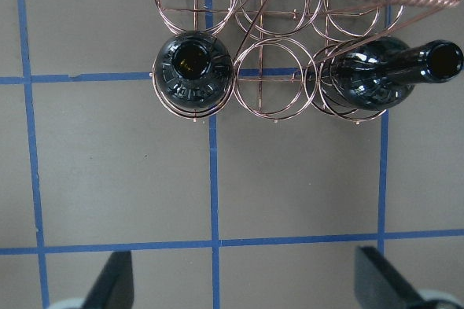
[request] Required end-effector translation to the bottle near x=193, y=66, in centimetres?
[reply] 2.5 cm to the left, then 8.7 cm up, then 8.4 cm forward.
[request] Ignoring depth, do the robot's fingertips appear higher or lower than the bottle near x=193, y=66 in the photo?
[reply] Lower.
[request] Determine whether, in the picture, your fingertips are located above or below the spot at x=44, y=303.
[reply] Above.
